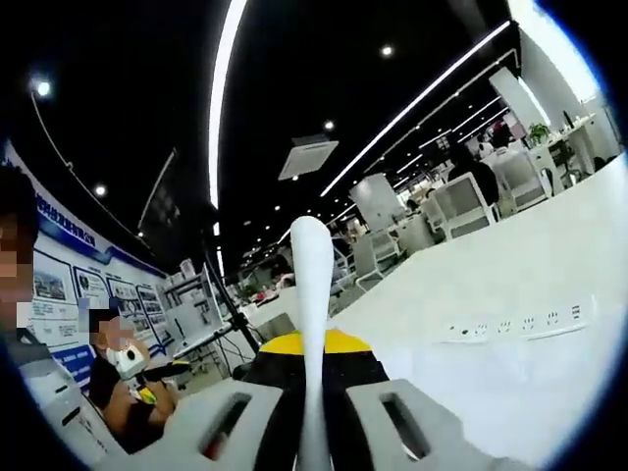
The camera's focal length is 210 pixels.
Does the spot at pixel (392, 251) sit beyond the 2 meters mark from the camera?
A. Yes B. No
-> A. Yes
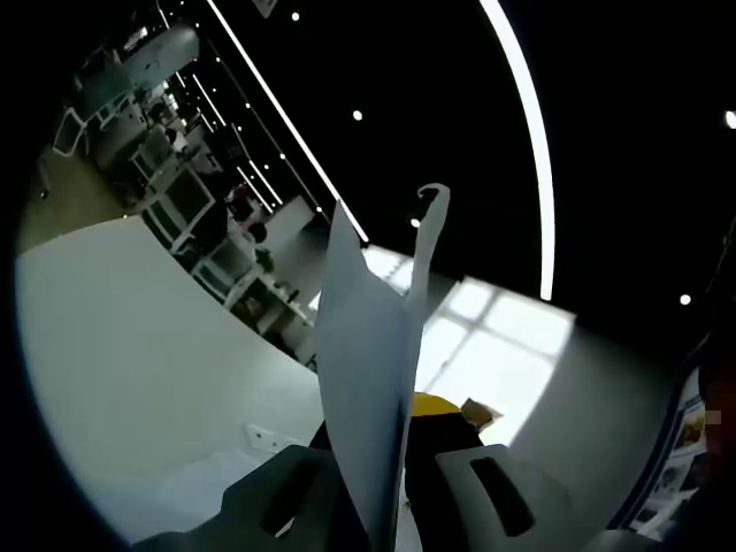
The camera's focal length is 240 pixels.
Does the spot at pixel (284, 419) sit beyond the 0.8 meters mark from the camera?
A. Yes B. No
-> B. No
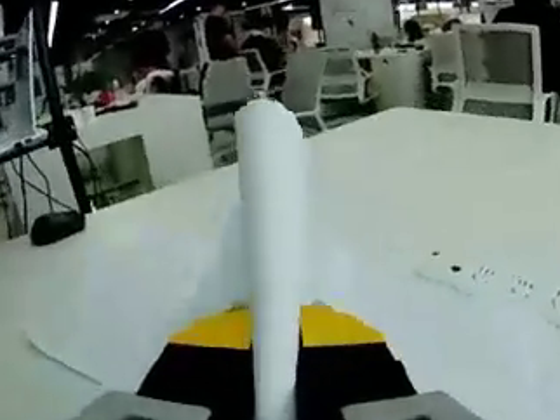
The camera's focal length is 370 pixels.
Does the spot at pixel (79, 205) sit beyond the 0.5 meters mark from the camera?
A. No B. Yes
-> B. Yes
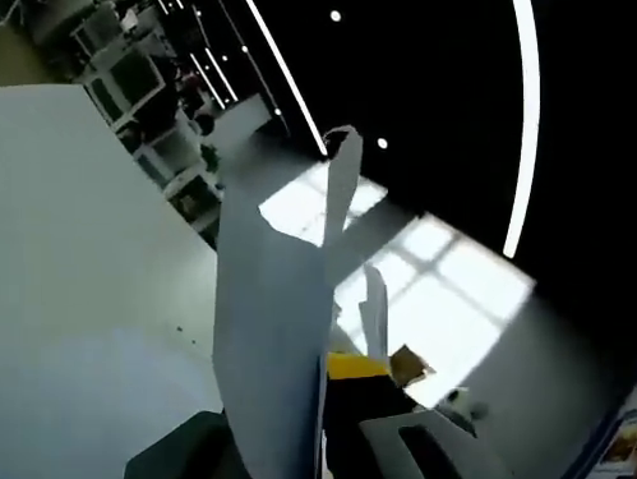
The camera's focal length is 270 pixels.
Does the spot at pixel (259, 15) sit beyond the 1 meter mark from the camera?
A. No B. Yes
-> B. Yes
